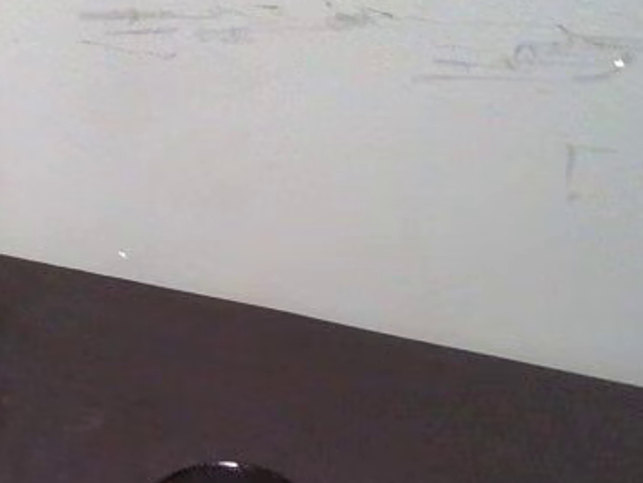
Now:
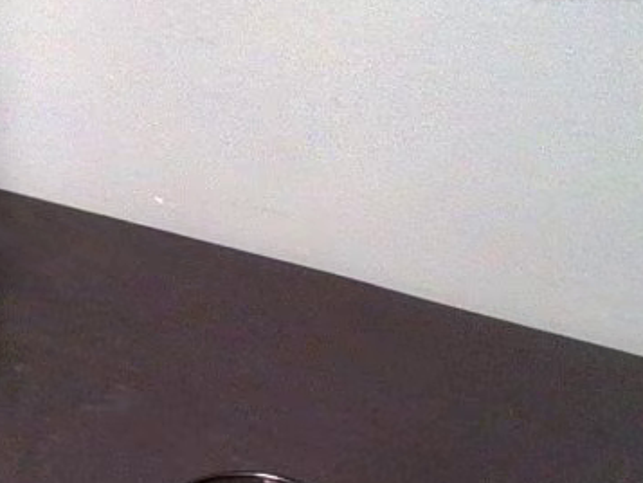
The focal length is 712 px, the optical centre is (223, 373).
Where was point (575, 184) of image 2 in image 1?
[464, 224]
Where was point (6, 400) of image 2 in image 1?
out of view
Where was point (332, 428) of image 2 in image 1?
[273, 434]
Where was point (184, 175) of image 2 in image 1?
[142, 232]
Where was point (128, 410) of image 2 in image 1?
[100, 429]
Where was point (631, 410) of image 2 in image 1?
[523, 407]
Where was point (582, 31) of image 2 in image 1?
[454, 103]
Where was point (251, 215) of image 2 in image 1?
[201, 263]
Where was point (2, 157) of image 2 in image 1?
out of view
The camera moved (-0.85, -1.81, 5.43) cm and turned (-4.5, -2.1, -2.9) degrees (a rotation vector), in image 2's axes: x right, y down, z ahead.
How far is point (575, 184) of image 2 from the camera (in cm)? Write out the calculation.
Match in image 1: (464, 224)
Lens distortion: small
With the camera's turn undone = (464, 224) rotated by (4.5, 2.1, 2.9) degrees = (507, 176)
Parallax in x = 507 − 575 = -68 px
Pixels from centre = 507 − 223 = 284 px
Depth = (focal length × move right − pixels from centre × move ahead) / parallax = (712 × (-0.85) − 284 × 5.43) / (-68) = (-605.2 − 1542.12) / (-68) = -2147.32 / (-68) = 31.6 cm
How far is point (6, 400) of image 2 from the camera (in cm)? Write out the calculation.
Match in image 1: out of view, so can't triangulate
Depth by eye ≈ 30.4 cm
